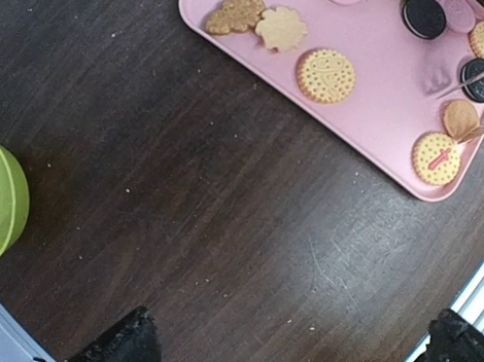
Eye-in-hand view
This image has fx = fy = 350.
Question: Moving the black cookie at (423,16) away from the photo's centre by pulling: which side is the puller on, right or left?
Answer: right

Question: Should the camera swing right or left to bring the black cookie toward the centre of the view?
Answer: right

